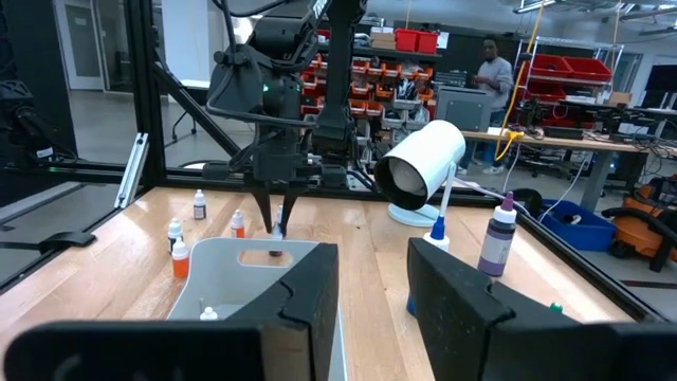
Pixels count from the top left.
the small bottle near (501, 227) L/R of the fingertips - Right
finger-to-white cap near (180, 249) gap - 361mm
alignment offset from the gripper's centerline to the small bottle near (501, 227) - 201mm to the right, 145mm down
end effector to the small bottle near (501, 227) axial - 309mm
